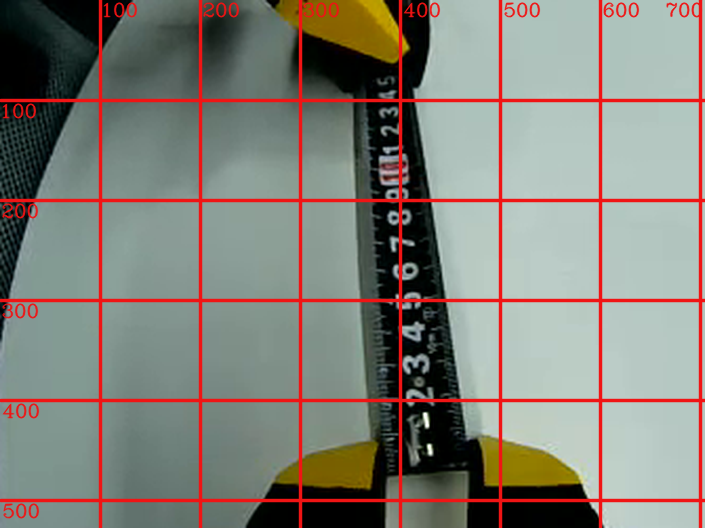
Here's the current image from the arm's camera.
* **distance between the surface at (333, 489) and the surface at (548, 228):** 114 mm
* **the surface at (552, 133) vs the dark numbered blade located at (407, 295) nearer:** the dark numbered blade located at (407, 295)
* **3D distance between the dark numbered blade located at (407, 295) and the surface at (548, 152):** 87 mm
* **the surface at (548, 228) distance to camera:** 148 mm
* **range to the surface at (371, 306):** 140 mm
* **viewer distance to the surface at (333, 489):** 85 mm
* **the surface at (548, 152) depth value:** 160 mm
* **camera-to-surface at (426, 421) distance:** 111 mm
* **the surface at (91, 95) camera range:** 238 mm
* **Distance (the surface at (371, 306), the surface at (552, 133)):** 102 mm
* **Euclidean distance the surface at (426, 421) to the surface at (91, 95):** 269 mm
